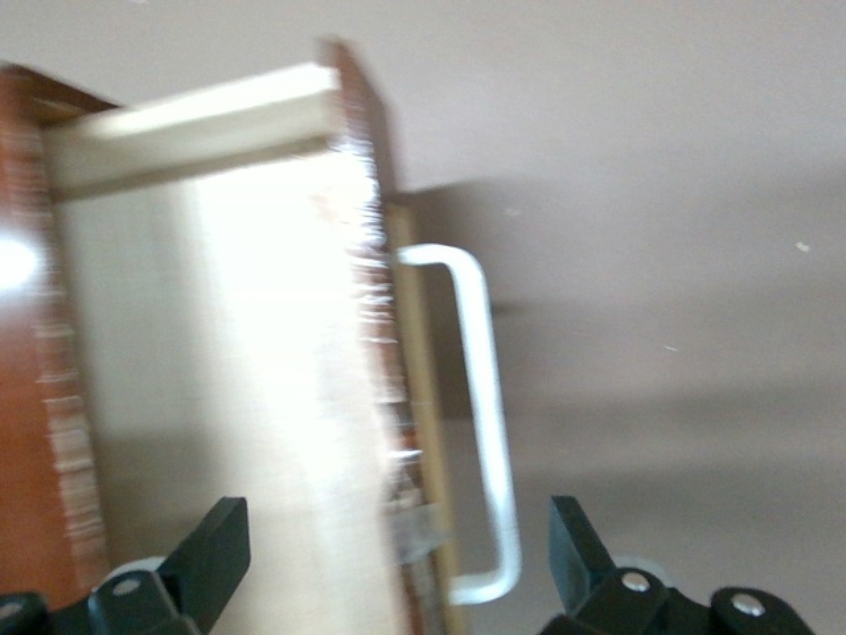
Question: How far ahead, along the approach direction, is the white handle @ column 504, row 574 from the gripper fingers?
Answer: 6.7 centimeters

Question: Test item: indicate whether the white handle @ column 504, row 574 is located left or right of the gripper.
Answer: right

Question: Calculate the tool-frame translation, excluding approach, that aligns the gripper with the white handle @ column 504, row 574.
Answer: right: 4.6 centimeters, then down: 6.0 centimeters

